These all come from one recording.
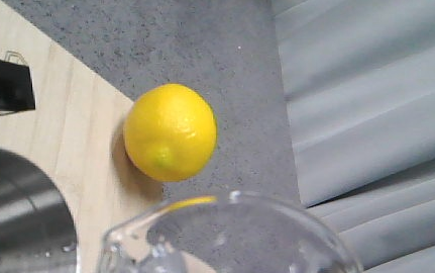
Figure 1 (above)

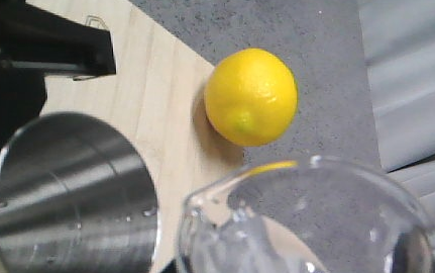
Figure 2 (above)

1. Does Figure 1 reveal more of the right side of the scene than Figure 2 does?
yes
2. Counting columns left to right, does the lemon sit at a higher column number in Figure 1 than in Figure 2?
no
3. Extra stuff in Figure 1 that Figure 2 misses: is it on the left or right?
right
